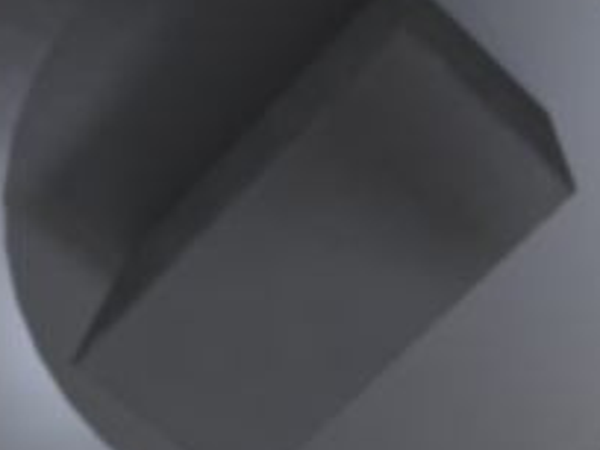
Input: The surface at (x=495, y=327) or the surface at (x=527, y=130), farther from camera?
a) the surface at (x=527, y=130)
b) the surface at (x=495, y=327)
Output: b) the surface at (x=495, y=327)
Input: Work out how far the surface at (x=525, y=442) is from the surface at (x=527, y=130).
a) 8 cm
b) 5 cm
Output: a) 8 cm
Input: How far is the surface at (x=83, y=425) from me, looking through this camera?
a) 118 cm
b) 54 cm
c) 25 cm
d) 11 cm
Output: c) 25 cm
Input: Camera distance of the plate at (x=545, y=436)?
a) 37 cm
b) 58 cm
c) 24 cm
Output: c) 24 cm
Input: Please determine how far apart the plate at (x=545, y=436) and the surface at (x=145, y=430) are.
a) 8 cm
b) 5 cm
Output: a) 8 cm
